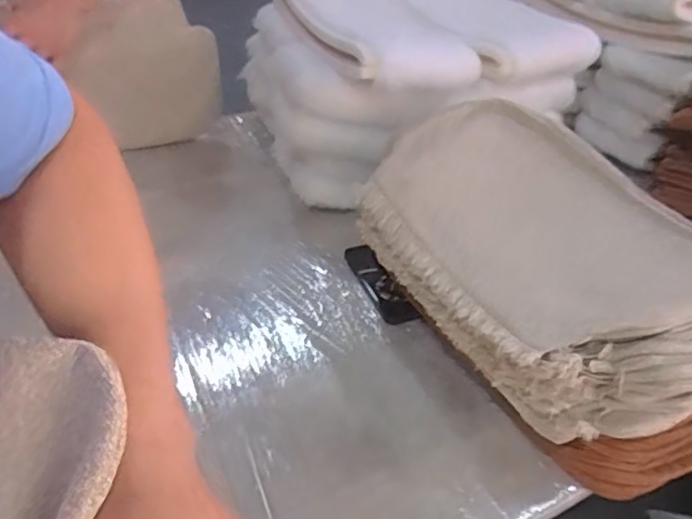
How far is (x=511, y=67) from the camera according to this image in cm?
89.1

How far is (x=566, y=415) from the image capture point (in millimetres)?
552

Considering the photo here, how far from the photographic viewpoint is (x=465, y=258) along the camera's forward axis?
653 mm

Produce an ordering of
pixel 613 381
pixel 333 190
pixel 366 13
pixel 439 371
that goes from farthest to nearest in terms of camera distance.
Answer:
pixel 366 13 > pixel 333 190 > pixel 439 371 > pixel 613 381

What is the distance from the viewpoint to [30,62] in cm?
36.1

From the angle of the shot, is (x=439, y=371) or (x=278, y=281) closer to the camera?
(x=439, y=371)

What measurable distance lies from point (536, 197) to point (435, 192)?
5.08 inches

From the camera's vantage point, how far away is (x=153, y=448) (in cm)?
33.5

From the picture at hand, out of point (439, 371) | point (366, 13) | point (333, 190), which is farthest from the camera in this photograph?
point (366, 13)

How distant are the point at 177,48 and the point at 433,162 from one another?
0.582 meters

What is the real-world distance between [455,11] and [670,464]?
2.845ft

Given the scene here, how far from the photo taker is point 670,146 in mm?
997

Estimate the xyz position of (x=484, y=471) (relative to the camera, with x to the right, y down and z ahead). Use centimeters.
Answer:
(14.2, 21.8, 60.8)

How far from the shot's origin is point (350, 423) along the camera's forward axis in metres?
0.648

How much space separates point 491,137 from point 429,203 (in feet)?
0.562

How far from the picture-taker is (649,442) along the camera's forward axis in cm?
58.4

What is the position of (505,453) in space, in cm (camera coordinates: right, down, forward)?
(16.9, 20.5, 62.4)

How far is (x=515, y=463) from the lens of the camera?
619mm

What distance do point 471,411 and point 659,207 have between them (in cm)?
33.7

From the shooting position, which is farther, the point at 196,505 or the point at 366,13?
the point at 366,13

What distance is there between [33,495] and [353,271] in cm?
56.9

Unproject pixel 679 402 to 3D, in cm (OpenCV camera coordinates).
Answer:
(30.6, 13.1, 53.0)
